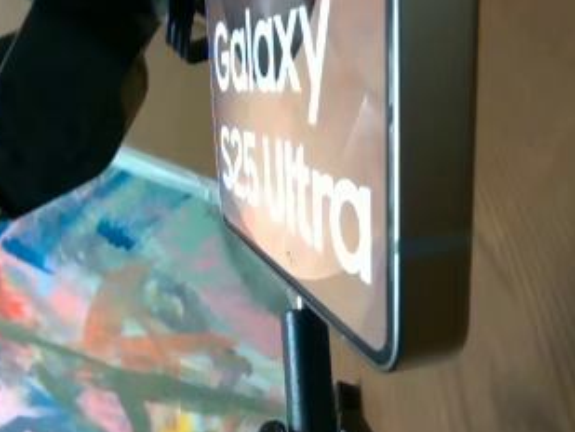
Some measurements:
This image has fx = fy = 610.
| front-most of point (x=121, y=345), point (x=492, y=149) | point (x=492, y=149) |
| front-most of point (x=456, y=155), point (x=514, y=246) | point (x=456, y=155) |
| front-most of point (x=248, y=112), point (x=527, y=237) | point (x=248, y=112) |
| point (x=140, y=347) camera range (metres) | 1.070 |
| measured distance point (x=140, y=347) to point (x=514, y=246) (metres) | 0.805 |
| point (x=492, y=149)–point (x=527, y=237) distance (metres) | 0.115 |
